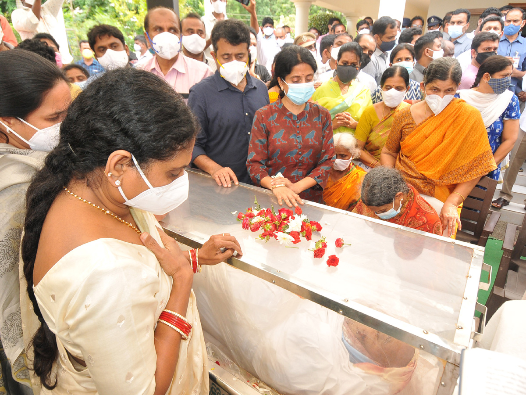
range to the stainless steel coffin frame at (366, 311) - 3.7 ft
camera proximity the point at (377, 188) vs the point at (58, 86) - The point at (58, 86)
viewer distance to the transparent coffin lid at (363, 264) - 4.5 ft
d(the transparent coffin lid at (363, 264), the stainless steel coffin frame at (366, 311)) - 0.9 ft
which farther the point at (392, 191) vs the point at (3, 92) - The point at (392, 191)
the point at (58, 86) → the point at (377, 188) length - 4.6 ft
